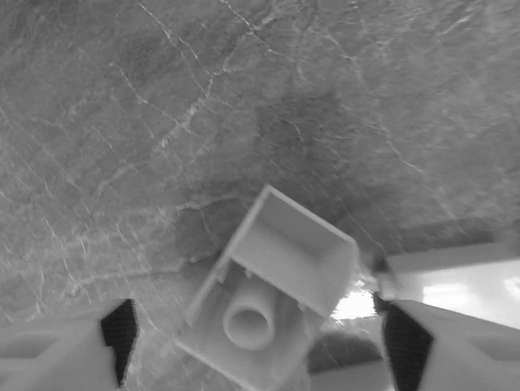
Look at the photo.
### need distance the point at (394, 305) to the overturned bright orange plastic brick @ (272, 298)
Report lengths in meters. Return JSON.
{"estimate_m": 0.03}

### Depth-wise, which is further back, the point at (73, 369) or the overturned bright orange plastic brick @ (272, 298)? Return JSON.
{"estimate": "overturned bright orange plastic brick @ (272, 298)"}

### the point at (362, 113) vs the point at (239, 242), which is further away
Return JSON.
{"estimate": "point at (362, 113)"}

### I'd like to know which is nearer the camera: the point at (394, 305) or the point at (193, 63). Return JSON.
{"estimate": "point at (394, 305)"}

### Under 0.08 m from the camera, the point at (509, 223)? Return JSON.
{"estimate": false}

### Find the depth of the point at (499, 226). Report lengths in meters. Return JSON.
{"estimate_m": 0.11}

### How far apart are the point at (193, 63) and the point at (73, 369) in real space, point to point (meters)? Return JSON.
{"estimate_m": 0.10}

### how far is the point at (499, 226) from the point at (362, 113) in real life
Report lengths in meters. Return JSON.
{"estimate_m": 0.06}

